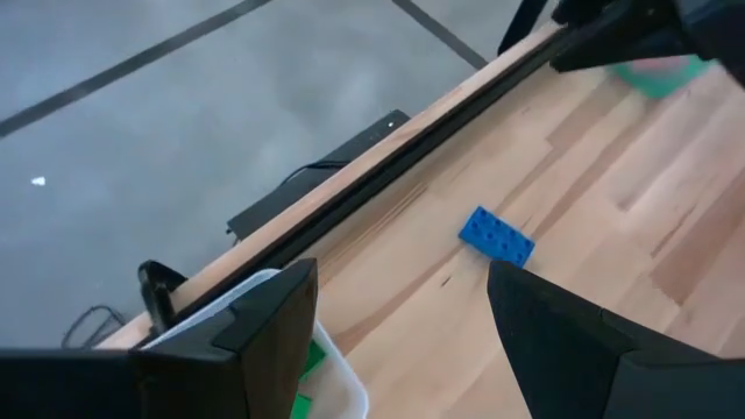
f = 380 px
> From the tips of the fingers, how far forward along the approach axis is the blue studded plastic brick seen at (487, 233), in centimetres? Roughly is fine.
23 centimetres
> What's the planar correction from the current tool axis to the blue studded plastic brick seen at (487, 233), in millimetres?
93 millimetres right and 82 millimetres down
